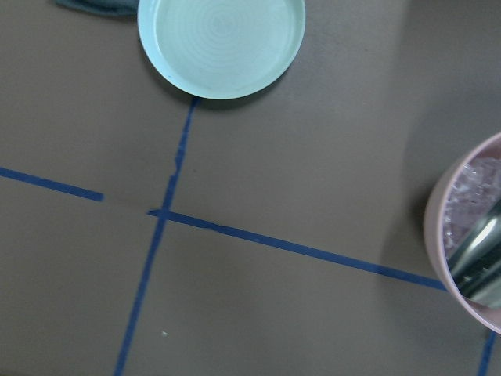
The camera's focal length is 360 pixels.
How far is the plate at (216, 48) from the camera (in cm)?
40.4
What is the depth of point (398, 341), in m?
0.413
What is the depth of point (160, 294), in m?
0.412
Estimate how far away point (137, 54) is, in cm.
42.1
